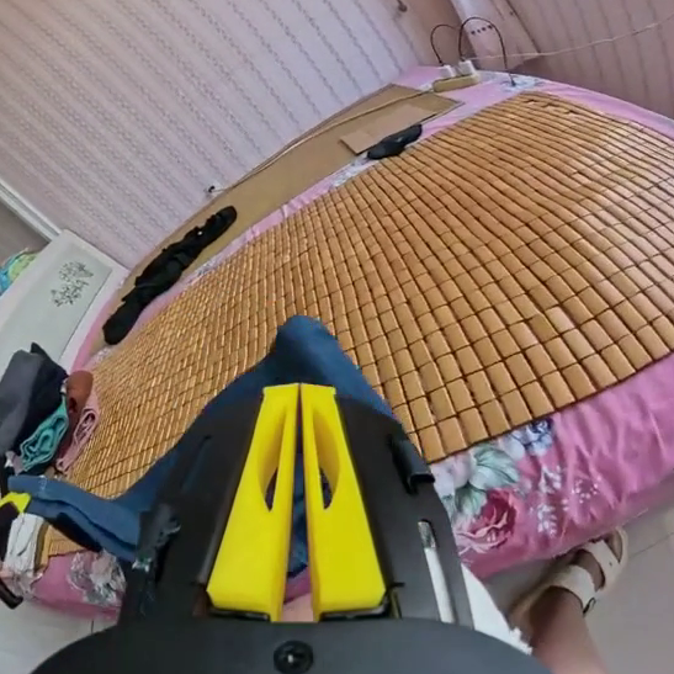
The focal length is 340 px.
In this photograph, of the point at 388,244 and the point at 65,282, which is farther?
the point at 65,282

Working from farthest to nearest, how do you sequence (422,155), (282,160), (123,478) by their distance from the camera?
(282,160)
(422,155)
(123,478)

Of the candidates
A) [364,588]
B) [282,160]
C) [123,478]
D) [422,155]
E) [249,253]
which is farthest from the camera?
[282,160]

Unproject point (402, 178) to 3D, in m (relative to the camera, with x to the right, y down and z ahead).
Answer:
(0.160, -0.379, 0.784)

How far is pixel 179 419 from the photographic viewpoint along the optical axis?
638 mm

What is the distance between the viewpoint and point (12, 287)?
4.232 feet

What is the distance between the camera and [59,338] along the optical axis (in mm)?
1417

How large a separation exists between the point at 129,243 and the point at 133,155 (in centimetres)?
59.0

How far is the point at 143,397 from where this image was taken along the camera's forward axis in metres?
0.79

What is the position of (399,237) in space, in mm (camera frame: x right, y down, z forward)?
(118, -187, 634)

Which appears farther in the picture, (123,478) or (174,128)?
(174,128)

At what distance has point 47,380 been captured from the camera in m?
0.80

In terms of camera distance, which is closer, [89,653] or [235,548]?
[89,653]

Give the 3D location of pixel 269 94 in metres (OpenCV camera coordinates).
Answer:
(-0.324, -1.329, 1.622)

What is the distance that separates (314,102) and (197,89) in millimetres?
632

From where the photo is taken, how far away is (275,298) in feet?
2.42

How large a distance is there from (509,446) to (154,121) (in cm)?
217.4

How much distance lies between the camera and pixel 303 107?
1.70 metres

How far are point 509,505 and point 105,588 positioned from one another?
2.303 feet

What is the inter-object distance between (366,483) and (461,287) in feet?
1.45

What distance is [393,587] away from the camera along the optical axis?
0.06 m

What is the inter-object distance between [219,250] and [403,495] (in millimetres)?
1252

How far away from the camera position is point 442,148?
79.1cm
